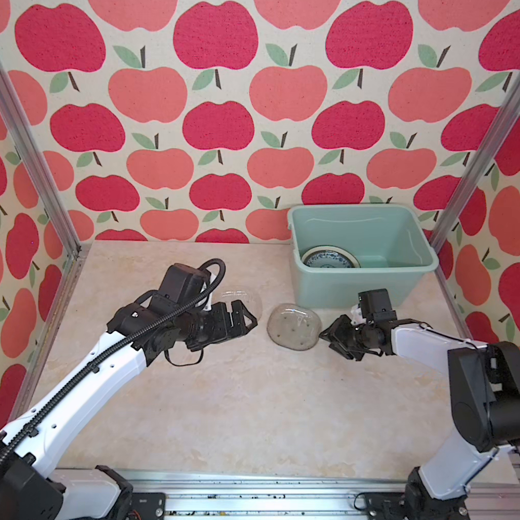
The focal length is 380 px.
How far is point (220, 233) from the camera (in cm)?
123.9
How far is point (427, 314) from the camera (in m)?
1.08
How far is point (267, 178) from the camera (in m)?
1.09
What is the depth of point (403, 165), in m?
1.05
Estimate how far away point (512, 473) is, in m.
0.81
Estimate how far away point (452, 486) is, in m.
0.61
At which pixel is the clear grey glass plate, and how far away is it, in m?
(292, 326), 1.047 m
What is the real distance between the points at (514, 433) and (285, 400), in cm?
49.5
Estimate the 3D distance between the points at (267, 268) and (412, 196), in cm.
48.5
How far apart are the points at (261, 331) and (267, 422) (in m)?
0.25
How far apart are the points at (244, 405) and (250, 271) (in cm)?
43.5
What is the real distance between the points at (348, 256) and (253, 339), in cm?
38.7
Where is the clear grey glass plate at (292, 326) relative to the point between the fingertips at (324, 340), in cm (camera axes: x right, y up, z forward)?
-7.5, 2.9, 6.9
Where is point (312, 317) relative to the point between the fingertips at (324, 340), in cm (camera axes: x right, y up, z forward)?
-1.7, 5.3, 7.1
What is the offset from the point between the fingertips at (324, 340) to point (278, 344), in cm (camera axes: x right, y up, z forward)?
-12.0, -1.2, 1.0
